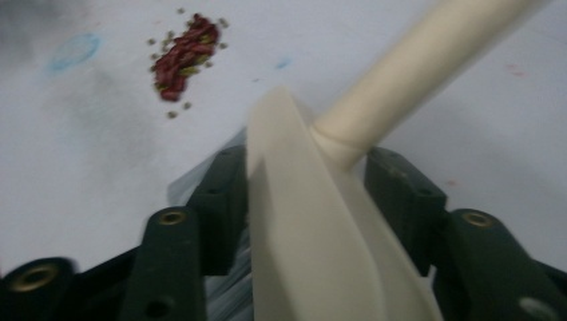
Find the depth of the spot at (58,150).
Approximately 8.5 inches
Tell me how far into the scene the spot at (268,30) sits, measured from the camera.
Approximately 8.8 inches
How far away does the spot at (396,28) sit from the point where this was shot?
Approximately 7.8 inches
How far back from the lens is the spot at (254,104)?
Approximately 7.4 inches
